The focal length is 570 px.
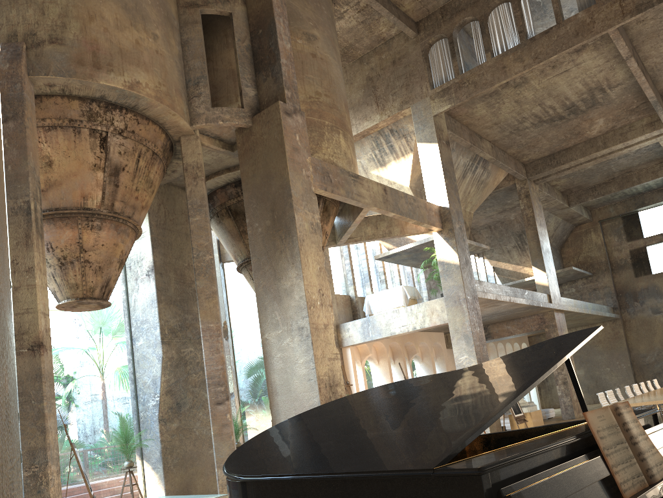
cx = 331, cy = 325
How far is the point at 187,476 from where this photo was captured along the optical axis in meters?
10.9

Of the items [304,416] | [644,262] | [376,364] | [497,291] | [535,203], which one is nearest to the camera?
[304,416]

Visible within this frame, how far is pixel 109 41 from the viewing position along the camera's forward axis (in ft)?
26.5

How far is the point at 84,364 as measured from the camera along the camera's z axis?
144ft

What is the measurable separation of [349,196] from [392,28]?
6.92m

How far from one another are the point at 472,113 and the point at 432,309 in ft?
19.7

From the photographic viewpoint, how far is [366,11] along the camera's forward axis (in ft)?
48.9

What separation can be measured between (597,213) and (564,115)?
39.4ft

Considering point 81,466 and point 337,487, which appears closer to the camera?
point 337,487

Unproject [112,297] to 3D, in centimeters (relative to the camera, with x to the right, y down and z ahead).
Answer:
(-1813, -233, 4721)

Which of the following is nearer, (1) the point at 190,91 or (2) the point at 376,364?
(1) the point at 190,91

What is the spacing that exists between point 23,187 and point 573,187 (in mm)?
22751

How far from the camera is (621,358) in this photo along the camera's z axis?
2714 cm

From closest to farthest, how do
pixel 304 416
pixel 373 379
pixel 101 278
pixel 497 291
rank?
pixel 304 416
pixel 101 278
pixel 497 291
pixel 373 379

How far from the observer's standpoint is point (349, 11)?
48.6 ft

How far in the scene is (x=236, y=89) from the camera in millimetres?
11415

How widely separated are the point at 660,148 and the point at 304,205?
18338mm

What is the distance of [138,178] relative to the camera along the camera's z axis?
9.06 metres

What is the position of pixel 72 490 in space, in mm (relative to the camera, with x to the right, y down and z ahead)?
(-16833, 10662, 36937)

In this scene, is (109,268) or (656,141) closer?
(109,268)

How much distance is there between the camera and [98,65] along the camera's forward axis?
791 cm

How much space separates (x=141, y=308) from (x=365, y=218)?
21.3ft

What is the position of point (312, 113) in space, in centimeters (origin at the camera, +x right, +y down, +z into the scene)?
(-39, -436, 1168)
